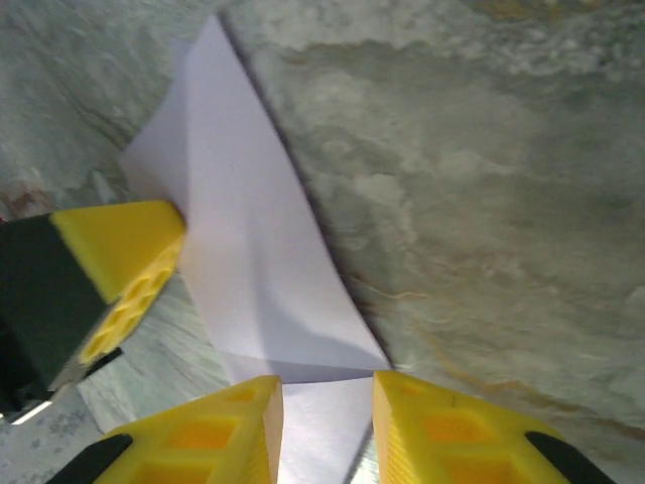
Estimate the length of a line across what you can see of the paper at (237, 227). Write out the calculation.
Real size ≈ 14.0 cm
Edges: (169, 92), (353, 458)
Size in pixels = √((353 − 169)² + (458 − 92)²) = 410 px
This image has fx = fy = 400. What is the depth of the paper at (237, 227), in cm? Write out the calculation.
Distance = focal length × real size / size in pixels = 400 × 14.0 / 410 = 13.7 cm
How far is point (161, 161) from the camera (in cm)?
14.6
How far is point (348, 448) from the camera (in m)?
0.14
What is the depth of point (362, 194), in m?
0.09
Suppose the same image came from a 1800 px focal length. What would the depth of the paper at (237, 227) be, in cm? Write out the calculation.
Distance = focal length × real size / size in pixels = 1800 × 14.0 / 410 = 61.5 cm
